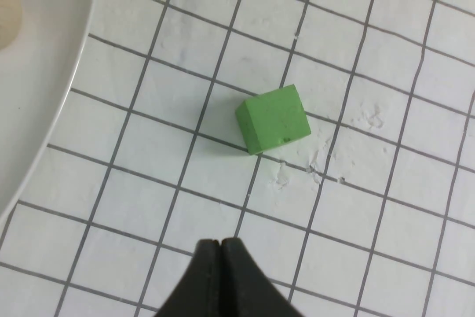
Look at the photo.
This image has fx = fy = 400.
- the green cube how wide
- Width-wise, the green cube comes in at 1.8 inches.
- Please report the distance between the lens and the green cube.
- The depth of the green cube is 10.0 inches.
